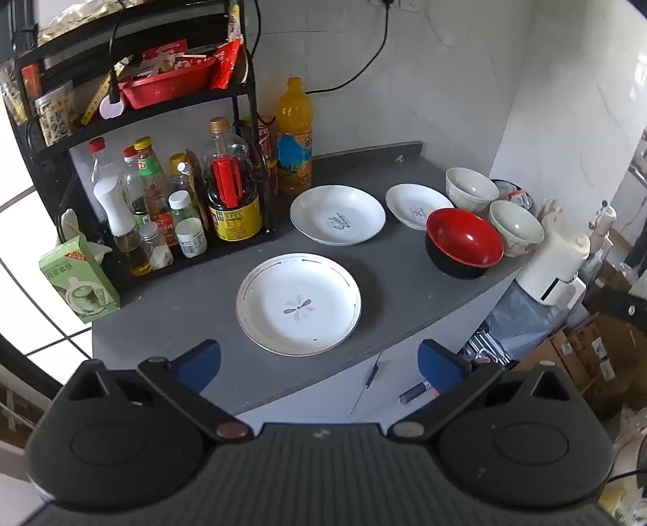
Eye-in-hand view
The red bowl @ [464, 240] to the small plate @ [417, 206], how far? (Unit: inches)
Roughly 6.3 in in a straight line.
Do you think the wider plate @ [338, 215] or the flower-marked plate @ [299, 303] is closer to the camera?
The flower-marked plate is closer to the camera.
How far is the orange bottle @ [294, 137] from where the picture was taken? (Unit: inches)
Roughly 23.4 in from the viewpoint.
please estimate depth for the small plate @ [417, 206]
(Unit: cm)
I'd estimate 69.7 cm.
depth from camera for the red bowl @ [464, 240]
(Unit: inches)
It's about 23.1 in away.
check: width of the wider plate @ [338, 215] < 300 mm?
Yes.
